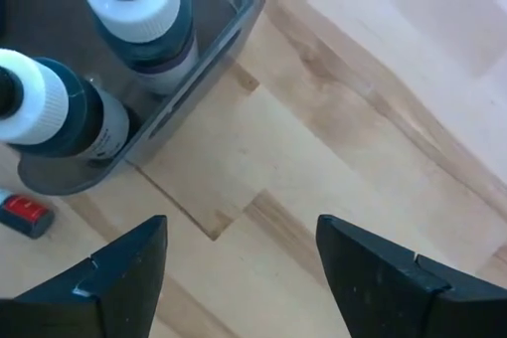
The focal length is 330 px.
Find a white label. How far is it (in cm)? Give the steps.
Position in the image: (108, 143)
Opposite edges: (99, 158), (116, 99)
Size in pixels = sqrt((116 - 99)^2 + (158 - 99)^2) = 61 px
True size ≈ 2.8 cm
Distance = focal length * true size / size in pixels = 330 * 2.8 / 61 = 15.1 cm
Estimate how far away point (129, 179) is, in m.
0.194
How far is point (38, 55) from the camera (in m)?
0.191
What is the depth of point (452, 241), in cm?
19.4
